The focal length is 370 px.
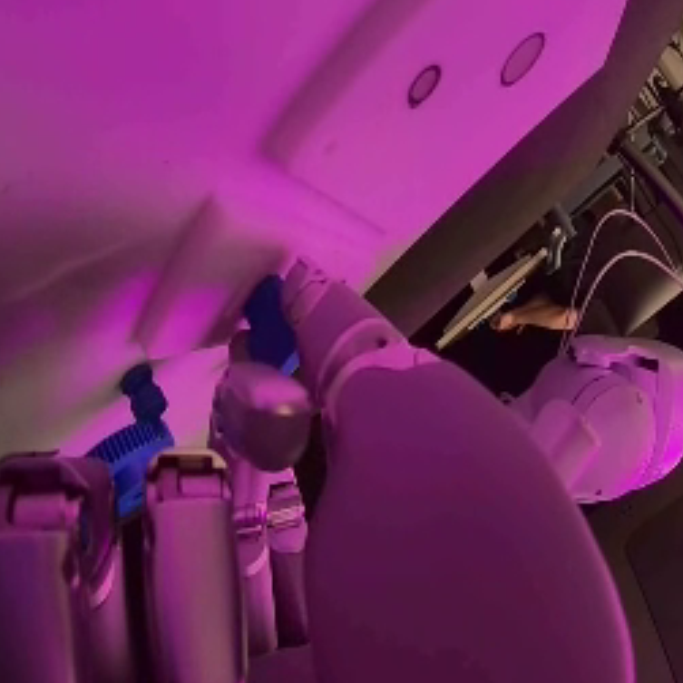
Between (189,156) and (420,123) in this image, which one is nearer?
(189,156)

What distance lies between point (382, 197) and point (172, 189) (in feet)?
0.289

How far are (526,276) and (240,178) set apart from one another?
1560 millimetres

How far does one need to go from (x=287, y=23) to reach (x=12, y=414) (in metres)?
0.114

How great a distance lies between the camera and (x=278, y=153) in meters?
0.092

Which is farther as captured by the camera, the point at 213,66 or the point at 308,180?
the point at 308,180

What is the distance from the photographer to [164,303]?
0.104 metres

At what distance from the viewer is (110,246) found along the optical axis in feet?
0.257

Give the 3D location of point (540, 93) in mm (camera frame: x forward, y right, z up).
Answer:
(157, 97, 102)

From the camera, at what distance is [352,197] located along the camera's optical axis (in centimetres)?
13.0

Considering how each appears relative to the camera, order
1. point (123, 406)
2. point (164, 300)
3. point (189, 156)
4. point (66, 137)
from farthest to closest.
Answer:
point (123, 406) > point (164, 300) > point (189, 156) > point (66, 137)

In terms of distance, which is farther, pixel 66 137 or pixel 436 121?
pixel 436 121

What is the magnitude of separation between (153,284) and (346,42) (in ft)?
0.242

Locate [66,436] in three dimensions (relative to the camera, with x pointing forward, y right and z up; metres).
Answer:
(0.117, -0.108, -0.025)

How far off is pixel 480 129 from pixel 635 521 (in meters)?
2.975

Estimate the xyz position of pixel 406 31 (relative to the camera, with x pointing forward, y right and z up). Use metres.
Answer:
(0.080, 0.016, 0.062)

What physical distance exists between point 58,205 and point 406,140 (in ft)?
0.346

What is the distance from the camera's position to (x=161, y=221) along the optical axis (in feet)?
0.282

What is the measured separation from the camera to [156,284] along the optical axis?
0.101 metres

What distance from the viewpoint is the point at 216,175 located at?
0.284ft

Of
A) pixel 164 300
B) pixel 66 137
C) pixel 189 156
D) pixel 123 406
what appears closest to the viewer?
pixel 66 137

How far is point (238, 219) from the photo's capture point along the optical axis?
0.330ft

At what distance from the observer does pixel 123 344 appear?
0.108 meters
